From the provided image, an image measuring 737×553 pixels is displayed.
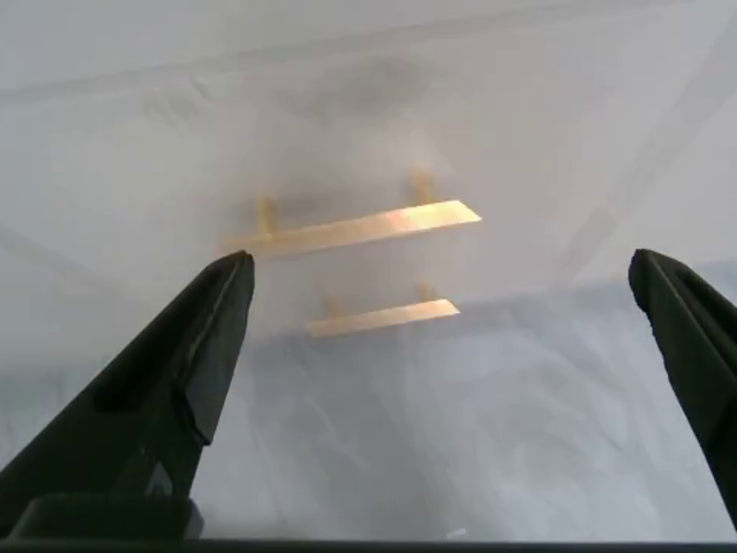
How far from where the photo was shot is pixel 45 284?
0.35 meters

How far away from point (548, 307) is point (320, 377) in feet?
1.15

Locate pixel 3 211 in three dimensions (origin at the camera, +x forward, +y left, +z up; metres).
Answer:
(0.265, 0.182, 0.033)

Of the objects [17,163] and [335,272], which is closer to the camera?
[17,163]

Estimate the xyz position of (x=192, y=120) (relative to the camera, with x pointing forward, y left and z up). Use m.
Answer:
(0.227, 0.077, 0.069)

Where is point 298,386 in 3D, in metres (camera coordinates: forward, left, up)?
(0.736, 0.099, -0.158)

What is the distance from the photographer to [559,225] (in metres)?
0.42

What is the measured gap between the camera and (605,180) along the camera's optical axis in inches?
13.96

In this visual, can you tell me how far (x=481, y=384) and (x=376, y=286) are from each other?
311mm

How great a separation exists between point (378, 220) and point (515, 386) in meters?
0.46

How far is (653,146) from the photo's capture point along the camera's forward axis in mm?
320

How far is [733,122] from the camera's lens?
1.014ft

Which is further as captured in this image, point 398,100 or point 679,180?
point 679,180

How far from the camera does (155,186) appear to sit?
26.7 centimetres

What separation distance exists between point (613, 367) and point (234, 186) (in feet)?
2.04

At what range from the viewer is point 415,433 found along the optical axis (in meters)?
0.70

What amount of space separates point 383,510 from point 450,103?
600mm

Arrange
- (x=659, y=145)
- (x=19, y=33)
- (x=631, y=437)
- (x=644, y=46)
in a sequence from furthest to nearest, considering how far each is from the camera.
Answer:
(x=631, y=437), (x=659, y=145), (x=644, y=46), (x=19, y=33)

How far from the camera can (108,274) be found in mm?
349

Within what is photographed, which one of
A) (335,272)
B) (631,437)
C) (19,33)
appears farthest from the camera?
(631,437)

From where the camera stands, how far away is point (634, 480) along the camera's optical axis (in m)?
0.66

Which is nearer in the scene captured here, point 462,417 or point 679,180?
point 679,180

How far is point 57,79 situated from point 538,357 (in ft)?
2.16
